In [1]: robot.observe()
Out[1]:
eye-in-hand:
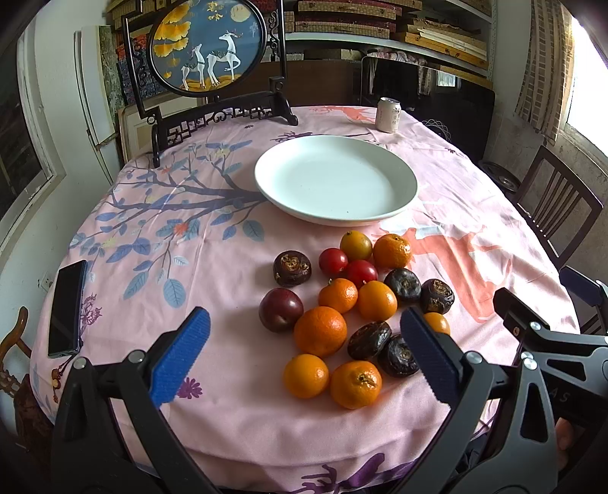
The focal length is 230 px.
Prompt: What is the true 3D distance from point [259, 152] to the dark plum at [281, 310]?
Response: Somewhere around 35.3 centimeters.

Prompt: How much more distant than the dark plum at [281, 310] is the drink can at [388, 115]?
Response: My estimate is 32.1 centimeters.

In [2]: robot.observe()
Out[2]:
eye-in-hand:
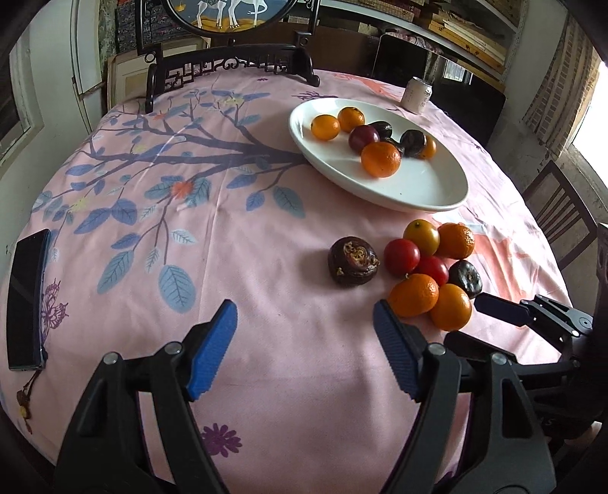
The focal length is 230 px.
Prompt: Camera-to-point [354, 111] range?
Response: Close to 28.8 centimeters.

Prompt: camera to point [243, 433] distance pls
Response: Looks like 10.3 centimeters.

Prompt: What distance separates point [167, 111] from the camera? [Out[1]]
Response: Approximately 101.9 centimeters.

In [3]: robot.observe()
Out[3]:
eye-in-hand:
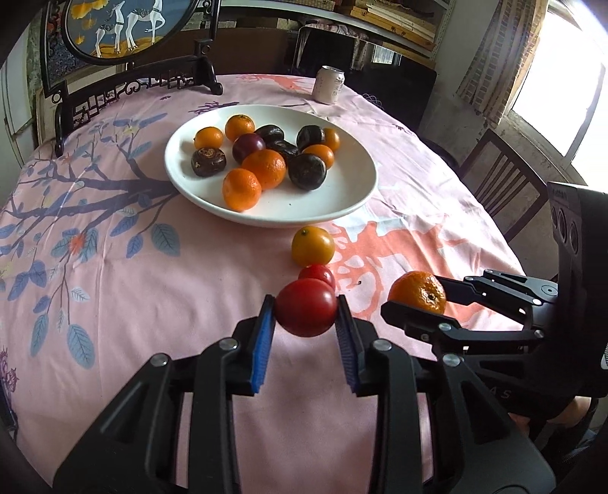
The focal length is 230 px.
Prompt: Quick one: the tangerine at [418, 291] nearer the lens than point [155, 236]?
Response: Yes

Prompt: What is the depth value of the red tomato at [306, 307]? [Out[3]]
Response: I'd say 10.3 centimeters.

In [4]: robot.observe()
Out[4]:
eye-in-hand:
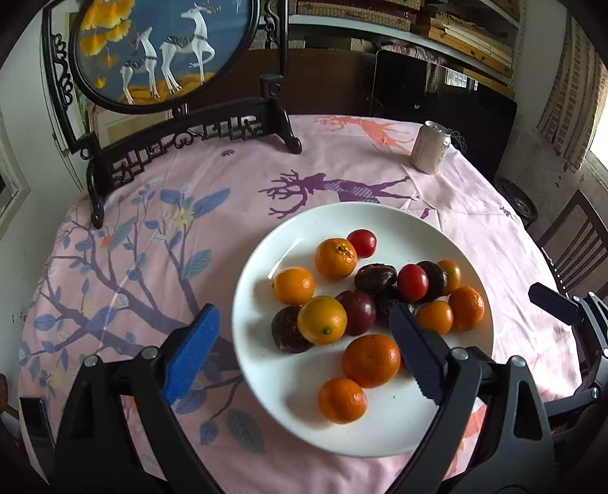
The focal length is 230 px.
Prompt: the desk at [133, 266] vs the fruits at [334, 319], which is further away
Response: It's the desk.

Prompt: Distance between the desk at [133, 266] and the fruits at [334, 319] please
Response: Around 24.6 centimeters, point to point.

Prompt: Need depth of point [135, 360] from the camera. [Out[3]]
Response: Close to 11.9 centimeters.

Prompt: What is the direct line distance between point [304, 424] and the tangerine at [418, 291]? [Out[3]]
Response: Roughly 11.9 centimeters.

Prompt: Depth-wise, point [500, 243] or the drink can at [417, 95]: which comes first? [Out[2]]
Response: Point [500, 243] sits closer.

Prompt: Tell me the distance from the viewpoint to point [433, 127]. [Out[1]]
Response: Its depth is about 112.4 centimeters.

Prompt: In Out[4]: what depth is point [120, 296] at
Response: Approximately 20.5 centimeters.

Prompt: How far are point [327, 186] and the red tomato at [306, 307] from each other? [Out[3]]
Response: Looks like 19.4 centimeters.

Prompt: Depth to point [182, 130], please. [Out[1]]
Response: About 49.8 centimeters from the camera.

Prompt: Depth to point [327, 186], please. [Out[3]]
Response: Roughly 27.1 centimeters.

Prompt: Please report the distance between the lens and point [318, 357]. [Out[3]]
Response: Around 15.7 centimeters.

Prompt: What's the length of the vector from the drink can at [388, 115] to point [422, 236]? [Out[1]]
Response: Estimated: 39.3 centimeters.

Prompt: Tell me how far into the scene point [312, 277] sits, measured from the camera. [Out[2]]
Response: Its depth is about 17.9 centimeters.

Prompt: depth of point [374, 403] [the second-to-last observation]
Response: 13.9 centimeters or so.

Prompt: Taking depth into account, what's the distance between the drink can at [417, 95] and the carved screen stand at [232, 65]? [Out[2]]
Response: They're about 43.7 centimeters apart.

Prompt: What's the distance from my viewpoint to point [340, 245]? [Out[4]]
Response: I'd estimate 21.1 centimeters.

